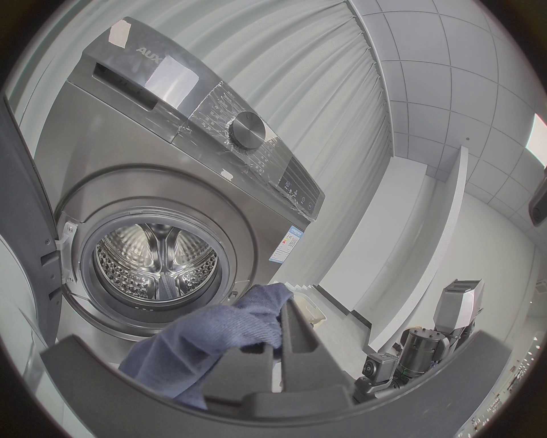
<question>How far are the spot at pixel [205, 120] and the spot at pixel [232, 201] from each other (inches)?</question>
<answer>I'd say 5.3 in.</answer>
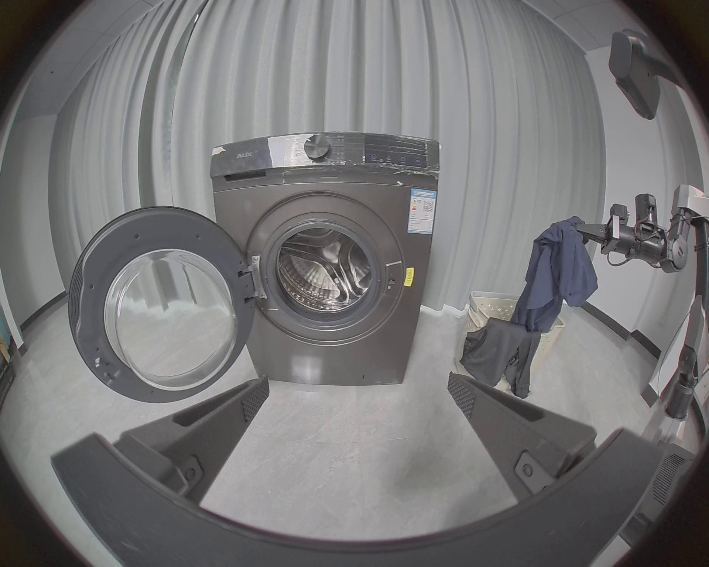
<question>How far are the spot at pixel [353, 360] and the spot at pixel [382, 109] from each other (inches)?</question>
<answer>I'd say 44.9 in.</answer>
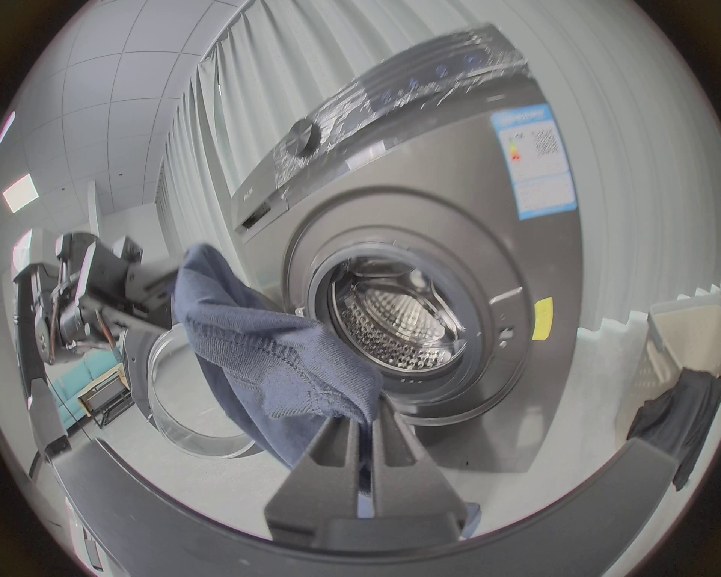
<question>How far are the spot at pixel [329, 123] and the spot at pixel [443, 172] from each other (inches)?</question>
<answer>I'd say 6.5 in.</answer>
